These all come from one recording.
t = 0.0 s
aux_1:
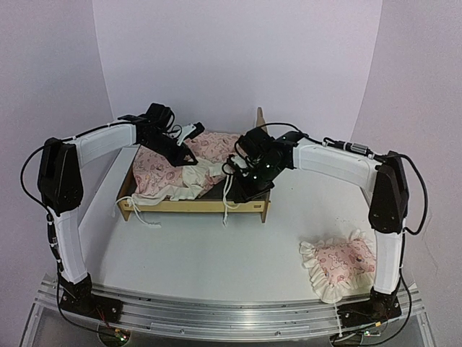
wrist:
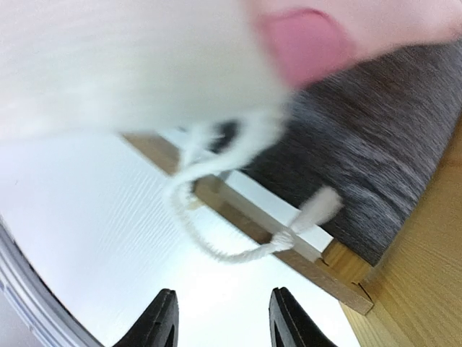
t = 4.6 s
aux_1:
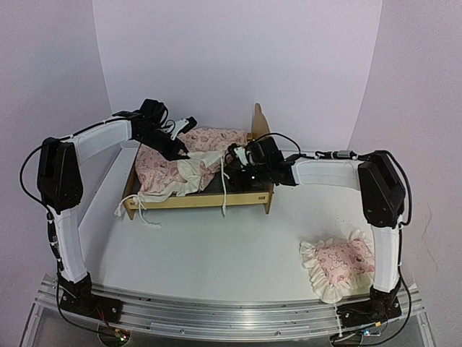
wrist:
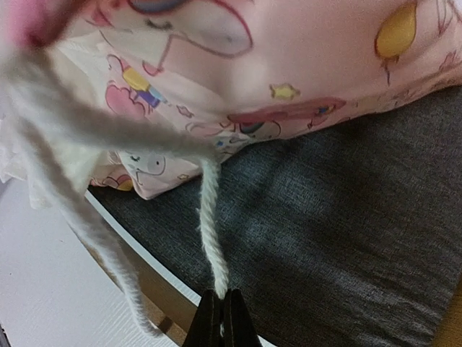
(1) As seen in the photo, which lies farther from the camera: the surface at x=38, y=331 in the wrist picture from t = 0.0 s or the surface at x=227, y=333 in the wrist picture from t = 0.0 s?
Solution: The surface at x=38, y=331 in the wrist picture from t = 0.0 s.
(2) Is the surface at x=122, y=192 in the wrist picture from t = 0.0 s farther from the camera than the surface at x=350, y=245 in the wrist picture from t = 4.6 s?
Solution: Yes.
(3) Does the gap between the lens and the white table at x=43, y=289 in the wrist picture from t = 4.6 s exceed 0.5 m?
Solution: No.
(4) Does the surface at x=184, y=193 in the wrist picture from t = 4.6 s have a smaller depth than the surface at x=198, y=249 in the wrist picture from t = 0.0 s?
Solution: Yes.
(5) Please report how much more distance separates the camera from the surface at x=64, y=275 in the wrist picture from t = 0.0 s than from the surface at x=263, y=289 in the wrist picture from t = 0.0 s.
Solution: 0.042 m.
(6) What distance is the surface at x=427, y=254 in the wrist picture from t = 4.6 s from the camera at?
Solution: 0.112 m.
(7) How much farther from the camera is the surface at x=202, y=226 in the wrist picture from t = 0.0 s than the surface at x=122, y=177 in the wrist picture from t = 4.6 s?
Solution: 0.061 m.
